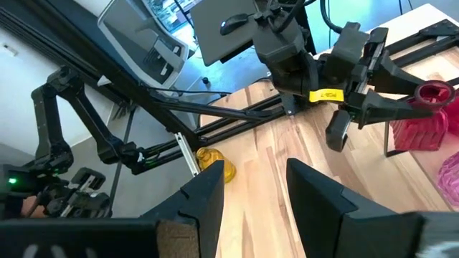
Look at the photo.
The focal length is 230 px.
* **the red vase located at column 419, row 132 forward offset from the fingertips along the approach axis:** 20 cm
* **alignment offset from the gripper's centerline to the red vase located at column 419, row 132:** 24 cm right, then 6 cm down
